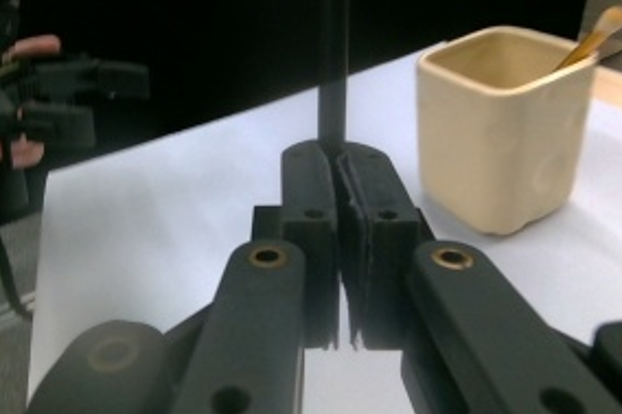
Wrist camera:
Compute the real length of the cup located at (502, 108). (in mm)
Around 140 millimetres long.

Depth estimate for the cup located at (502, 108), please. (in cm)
Estimated at 25.7 centimetres.

